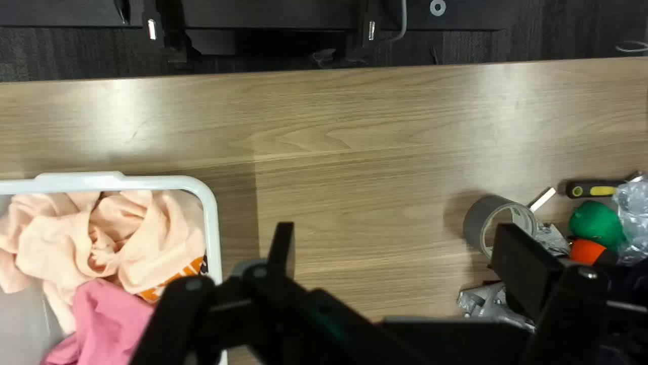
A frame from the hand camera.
<question>Depth-wise, the spot at pixel <196, 124> or the spot at pixel <19, 40>: which comes first? Use a full sentence.</question>
<answer>Checking the spot at pixel <196, 124> against the spot at pixel <19, 40>, the one with less depth is the spot at pixel <196, 124>.</answer>
<question>What depth would a depth sensor at the camera report for the spot at pixel <558, 212>? Use a full sentence.</question>
<answer>The camera sees the spot at pixel <558, 212> at a depth of 22.8 inches.</answer>
<question>How far back from the lens is the spot at pixel <124, 302>? Use a full sentence.</question>
<answer>The range from the camera to the spot at pixel <124, 302> is 18.7 inches.</answer>
<question>Work out how far the spot at pixel <603, 177> is from the camera's viewpoint. Use a full sentence.</question>
<answer>The distance from the camera to the spot at pixel <603, 177> is 22.8 inches.</answer>
<question>Work out how far the spot at pixel <607, 204> is from the camera's viewpoint. Use a full sentence.</question>
<answer>The spot at pixel <607, 204> appears at a camera distance of 23.0 inches.</answer>
<question>Depth estimate for the spot at pixel <70, 55>, please. Use a full sentence.</question>
<answer>Seen from the camera, the spot at pixel <70, 55> lies at a depth of 44.9 inches.</answer>
<question>What's the spatial distance between the spot at pixel <196, 124> and the spot at pixel <19, 40>? Use a full sentence.</question>
<answer>The spot at pixel <19, 40> lies at a distance from the spot at pixel <196, 124> of about 40.7 inches.</answer>
<question>Work out how far the spot at pixel <603, 177> is from the spot at pixel <558, 212>. Use a full sentence.</question>
<answer>The straight-line distance between the spot at pixel <603, 177> and the spot at pixel <558, 212> is 3.4 inches.</answer>
